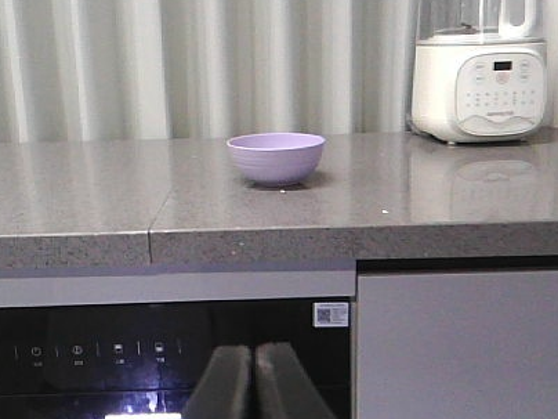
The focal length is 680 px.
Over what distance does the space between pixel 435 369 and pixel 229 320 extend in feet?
0.81

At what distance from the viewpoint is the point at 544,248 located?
2.471ft

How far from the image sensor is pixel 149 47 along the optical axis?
4.324 ft

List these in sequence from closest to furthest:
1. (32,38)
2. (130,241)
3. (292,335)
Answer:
1. (130,241)
2. (292,335)
3. (32,38)

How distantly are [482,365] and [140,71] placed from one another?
862 mm

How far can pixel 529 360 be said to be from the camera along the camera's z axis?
803 mm

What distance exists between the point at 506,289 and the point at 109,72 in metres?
0.90

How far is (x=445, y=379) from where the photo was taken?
2.650 ft

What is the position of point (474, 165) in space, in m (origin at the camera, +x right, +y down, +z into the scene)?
(0.287, -0.065, 1.028)

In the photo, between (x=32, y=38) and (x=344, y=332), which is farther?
(x=32, y=38)

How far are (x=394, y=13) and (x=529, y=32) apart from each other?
0.896ft

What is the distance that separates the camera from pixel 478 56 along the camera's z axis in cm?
112.2

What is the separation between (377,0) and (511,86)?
13.34 inches

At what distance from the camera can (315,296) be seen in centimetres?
77.8

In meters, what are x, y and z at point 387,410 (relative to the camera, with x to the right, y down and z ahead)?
(0.128, 0.238, 0.818)

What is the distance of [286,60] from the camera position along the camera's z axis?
4.368ft

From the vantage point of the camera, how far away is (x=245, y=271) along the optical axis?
0.76 m

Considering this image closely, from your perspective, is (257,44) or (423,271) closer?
(423,271)

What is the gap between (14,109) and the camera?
1387 millimetres

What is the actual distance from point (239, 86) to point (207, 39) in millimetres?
110

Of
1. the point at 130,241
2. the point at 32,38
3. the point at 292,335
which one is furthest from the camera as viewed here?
the point at 32,38

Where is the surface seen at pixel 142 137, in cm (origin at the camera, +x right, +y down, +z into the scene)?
(-27.2, -14.4, 137.2)

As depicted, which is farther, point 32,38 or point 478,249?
point 32,38
